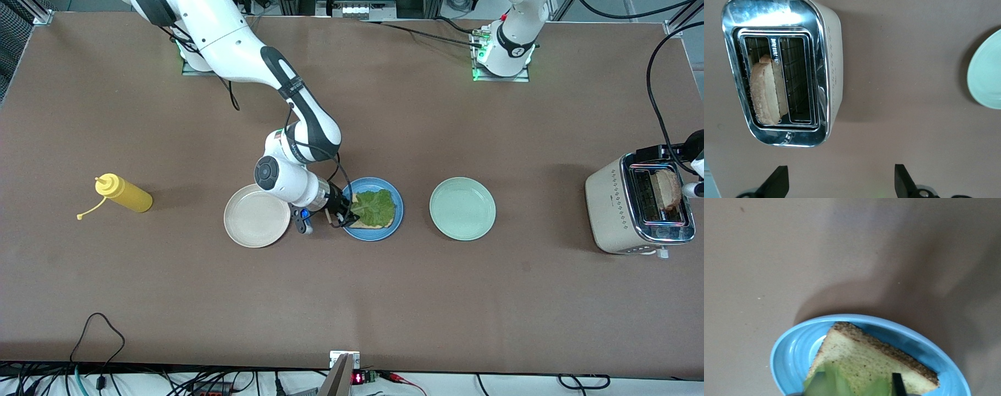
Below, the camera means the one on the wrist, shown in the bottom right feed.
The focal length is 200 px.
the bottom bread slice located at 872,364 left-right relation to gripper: right
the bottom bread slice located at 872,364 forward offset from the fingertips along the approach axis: 19 mm
